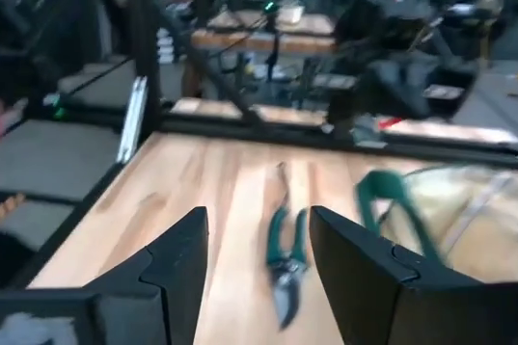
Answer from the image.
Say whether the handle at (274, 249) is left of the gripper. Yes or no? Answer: no
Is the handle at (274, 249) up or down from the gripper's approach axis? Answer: down
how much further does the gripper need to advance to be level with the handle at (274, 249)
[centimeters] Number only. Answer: 21.5
